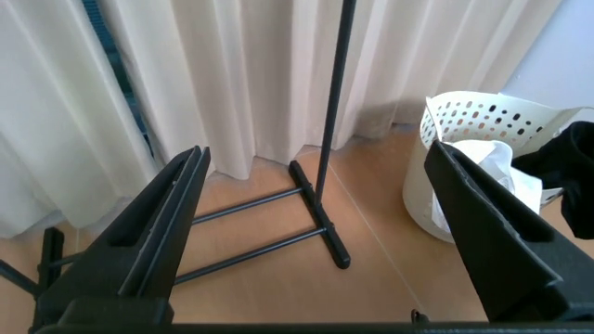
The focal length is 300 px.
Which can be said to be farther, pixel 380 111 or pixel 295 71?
pixel 380 111

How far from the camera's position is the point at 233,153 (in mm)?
930

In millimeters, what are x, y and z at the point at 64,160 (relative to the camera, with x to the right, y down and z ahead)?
(-568, -13, 742)

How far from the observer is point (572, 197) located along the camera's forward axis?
671 millimetres

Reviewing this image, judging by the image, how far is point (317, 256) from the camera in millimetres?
887

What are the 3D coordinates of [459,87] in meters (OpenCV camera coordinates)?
(0.658, -0.314, 1.203)

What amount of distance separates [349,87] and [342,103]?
66 mm

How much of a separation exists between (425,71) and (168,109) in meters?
0.855

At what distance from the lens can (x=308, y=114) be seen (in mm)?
1053

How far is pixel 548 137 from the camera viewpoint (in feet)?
2.792

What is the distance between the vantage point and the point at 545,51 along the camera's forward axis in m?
1.108

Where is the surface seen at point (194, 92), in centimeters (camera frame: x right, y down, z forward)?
(-26.1, -19.4, 79.2)

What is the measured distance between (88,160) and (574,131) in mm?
1193

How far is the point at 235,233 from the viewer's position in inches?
36.51

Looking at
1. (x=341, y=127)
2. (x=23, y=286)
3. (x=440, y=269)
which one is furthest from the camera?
(x=341, y=127)

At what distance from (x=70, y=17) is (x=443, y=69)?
1086 mm

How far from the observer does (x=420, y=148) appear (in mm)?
818

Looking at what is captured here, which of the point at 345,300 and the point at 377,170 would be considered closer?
the point at 345,300

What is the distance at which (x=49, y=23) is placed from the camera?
547 mm

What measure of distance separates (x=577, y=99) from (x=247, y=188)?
3.939 feet

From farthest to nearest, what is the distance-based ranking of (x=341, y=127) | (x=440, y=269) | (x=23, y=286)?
(x=341, y=127) → (x=440, y=269) → (x=23, y=286)

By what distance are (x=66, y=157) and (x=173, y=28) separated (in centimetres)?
41.9

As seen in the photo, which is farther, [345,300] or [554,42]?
[554,42]
